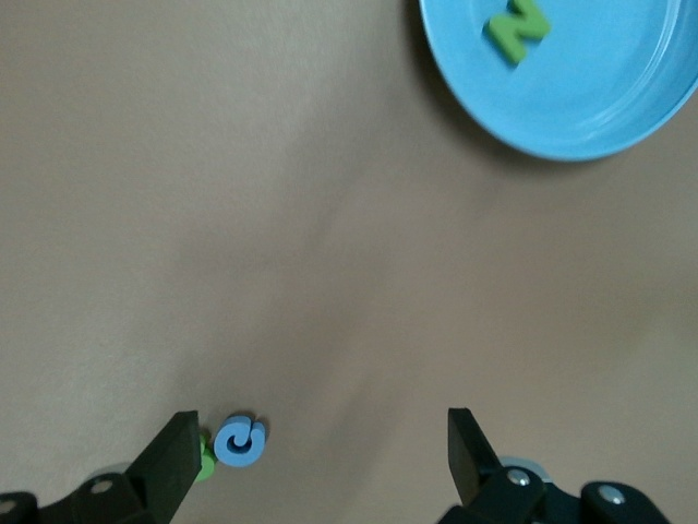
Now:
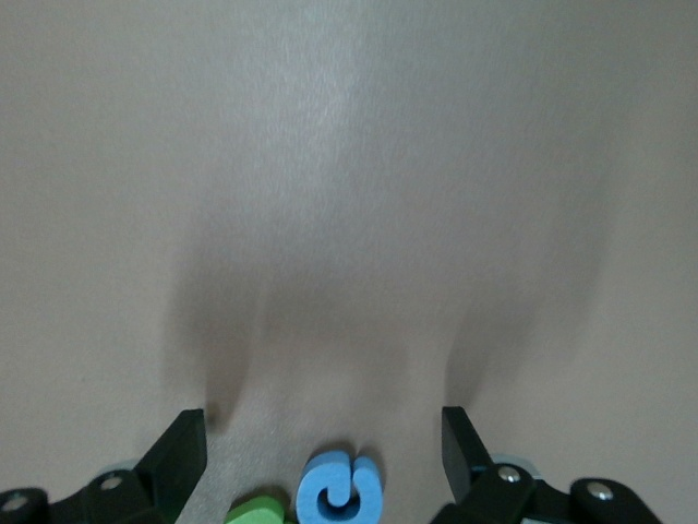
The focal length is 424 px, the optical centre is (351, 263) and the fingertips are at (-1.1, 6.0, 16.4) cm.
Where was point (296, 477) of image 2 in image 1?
[217, 425]
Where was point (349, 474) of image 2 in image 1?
[249, 430]
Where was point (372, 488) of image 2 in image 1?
[259, 439]
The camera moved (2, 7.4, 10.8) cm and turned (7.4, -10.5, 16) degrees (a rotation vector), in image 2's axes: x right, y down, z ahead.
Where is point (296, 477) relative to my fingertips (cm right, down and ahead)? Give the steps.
Same point in image 1: (217, 425)
Lens distortion: small
Corrected for the turn = (217, 425) rotated by (-7.4, 10.5, -16) degrees = (350, 506)
Disparity in x = 350 - 296 = 54 px
Pixels from centre = 350 - 351 = -1 px
Depth = (focal length * move right - pixels from centre * move ahead) / disparity = (424 * 2 - (-1) * 10.8) / 54 = (848 - (-10.8)) / 54 = 858.8 / 54 = 15.9 cm
Right of the camera = (x - centre x) * depth / focal length = (296 - 351) * 15.9 / 424 = -2.1 cm
Down from the camera = (y - centre y) * depth / focal length = (477 - 263) * 15.9 / 424 = 8.0 cm
Offset = (right, down, depth) - fingertips = (-2.1, 8.0, 15.9) - (-1.1, 6.0, 16.4) = (-1.0, 2.0, -0.5) cm
Between the fingers? no
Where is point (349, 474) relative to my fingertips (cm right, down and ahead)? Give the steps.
Same point in image 1: (249, 430)
Lens distortion: small
Corrected for the turn = (249, 430) rotated by (-7.4, 10.5, -16) degrees = (383, 505)
Disparity in x = 383 - 349 = 34 px
Pixels from centre = 383 - 351 = 32 px
Depth = (focal length * move right - pixels from centre * move ahead) / disparity = (424 * 2 - 32 * 10.8) / 34 = (848 - 345.6) / 34 = 502.4 / 34 = 14.8 cm
Right of the camera = (x - centre x) * depth / focal length = (349 - 351) * 14.8 / 424 = -0.1 cm
Down from the camera = (y - centre y) * depth / focal length = (474 - 263) * 14.8 / 424 = 7.4 cm
Offset = (right, down, depth) - fingertips = (-0.1, 7.4, 14.8) - (-1.1, 6.0, 16.4) = (1.0, 1.4, -1.6) cm
Between the fingers? maybe
